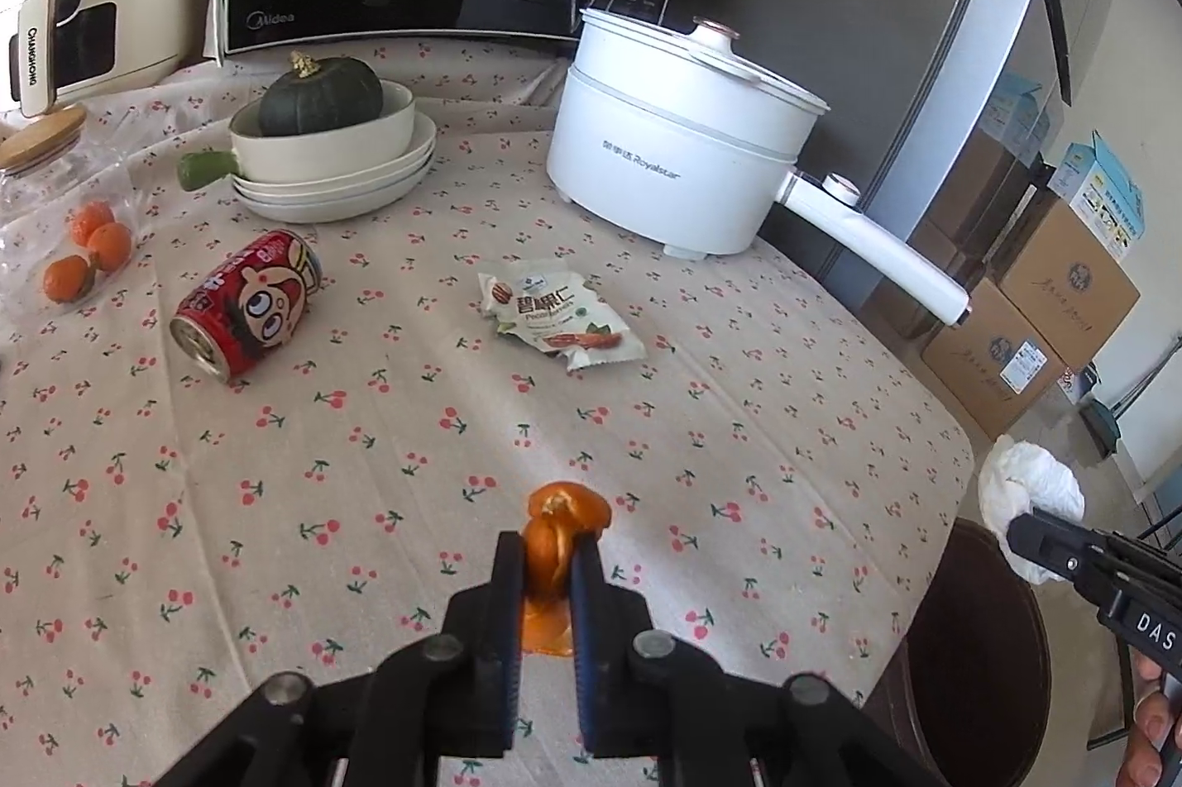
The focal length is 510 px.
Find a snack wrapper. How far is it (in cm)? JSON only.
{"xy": [560, 316], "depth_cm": 31.4}
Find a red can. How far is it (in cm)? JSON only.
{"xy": [250, 303], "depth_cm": 22.7}
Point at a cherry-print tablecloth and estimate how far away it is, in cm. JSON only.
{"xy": [254, 531], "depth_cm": 19.7}
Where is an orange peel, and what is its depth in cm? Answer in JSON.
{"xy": [560, 535], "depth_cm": 10.8}
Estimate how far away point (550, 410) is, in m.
0.265
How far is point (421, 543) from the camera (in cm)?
21.5
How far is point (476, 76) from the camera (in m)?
0.443
